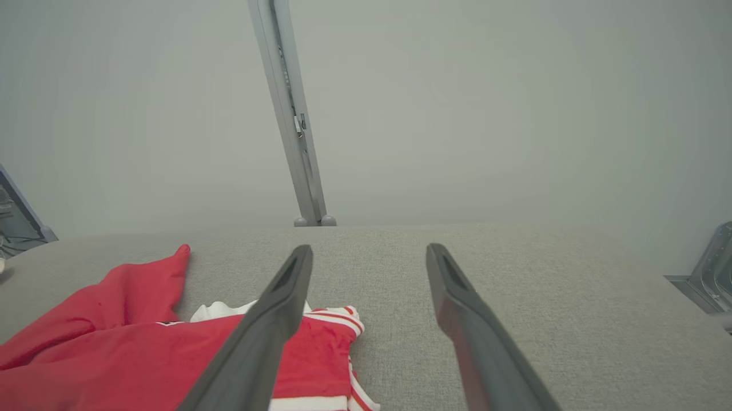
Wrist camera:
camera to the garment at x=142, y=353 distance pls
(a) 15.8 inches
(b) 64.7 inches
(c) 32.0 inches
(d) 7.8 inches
(d)
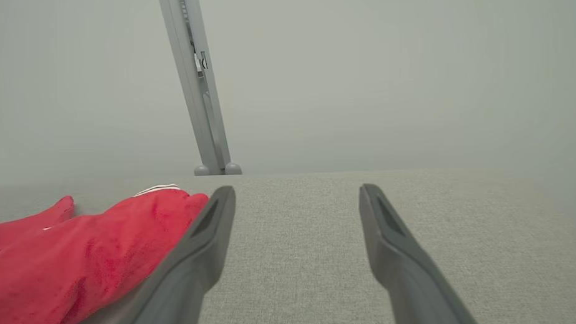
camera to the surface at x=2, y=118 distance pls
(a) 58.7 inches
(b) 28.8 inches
(b)
